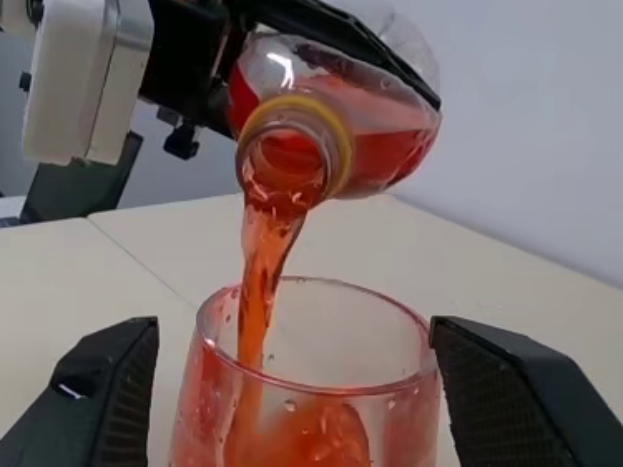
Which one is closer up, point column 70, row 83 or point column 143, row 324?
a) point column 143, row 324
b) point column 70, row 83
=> a) point column 143, row 324
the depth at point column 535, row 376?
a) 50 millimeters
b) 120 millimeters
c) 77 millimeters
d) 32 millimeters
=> c) 77 millimeters
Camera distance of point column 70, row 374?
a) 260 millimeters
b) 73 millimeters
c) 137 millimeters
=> b) 73 millimeters
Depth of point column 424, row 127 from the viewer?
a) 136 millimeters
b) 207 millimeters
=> b) 207 millimeters
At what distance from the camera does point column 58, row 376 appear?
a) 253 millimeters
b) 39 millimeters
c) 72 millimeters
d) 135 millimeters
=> c) 72 millimeters
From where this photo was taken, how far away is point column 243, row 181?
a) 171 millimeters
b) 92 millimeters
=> a) 171 millimeters
